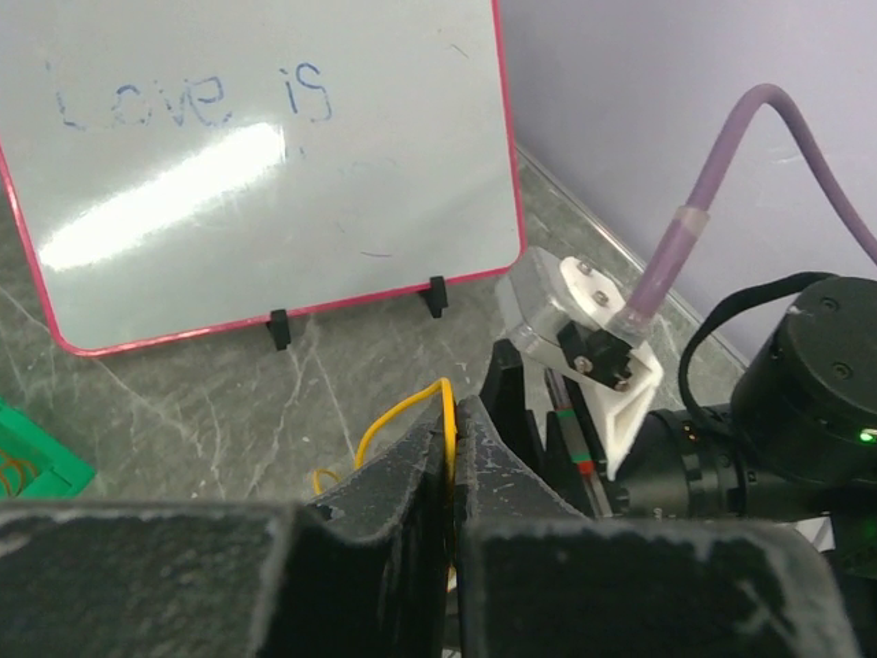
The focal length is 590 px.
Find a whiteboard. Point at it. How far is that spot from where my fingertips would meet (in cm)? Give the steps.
Where the fingertips would meet: at (457, 402), depth ≈ 14.9 cm
Whiteboard: at (255, 154), depth ≈ 49.2 cm
Ahead = object depth - fingertip depth = 49.2 - 14.9 = 34.3 cm
Right of the fingertips ≈ -18.3 cm
Down from the fingertips ≈ -16.7 cm
Total distance = sqrt(ahead^2 + right^2 + down^2) = sqrt(34.3^2 + (-18.3)^2 + (-16.7)^2) = 42.3 cm
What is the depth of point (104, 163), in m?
0.450
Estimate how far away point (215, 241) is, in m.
0.491
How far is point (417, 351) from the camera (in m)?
0.577
